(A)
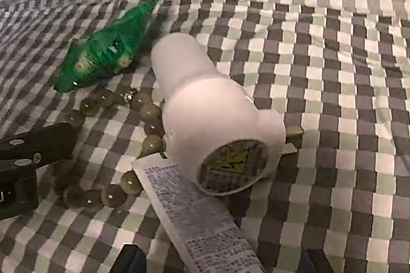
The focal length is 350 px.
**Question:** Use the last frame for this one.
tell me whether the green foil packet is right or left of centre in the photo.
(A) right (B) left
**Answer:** (B)

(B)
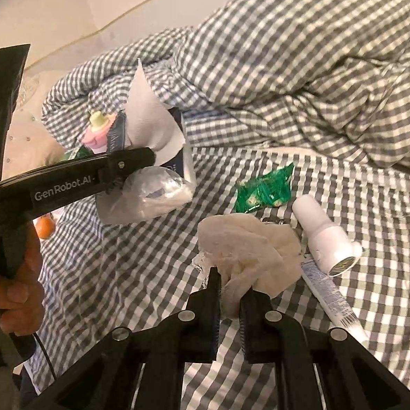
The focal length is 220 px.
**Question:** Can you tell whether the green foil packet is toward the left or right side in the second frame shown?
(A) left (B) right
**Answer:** (B)

